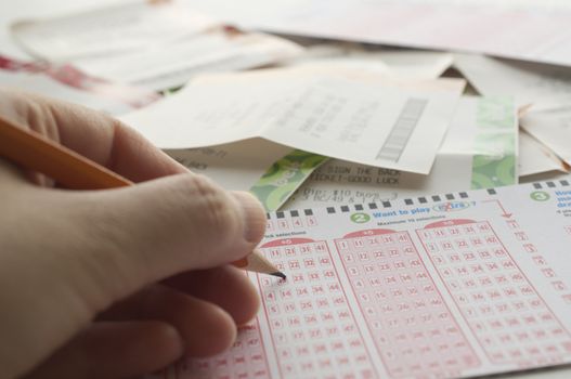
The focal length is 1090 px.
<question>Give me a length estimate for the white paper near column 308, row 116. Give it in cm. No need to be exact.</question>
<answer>13 cm</answer>
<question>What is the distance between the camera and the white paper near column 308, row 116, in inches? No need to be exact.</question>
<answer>18 in</answer>
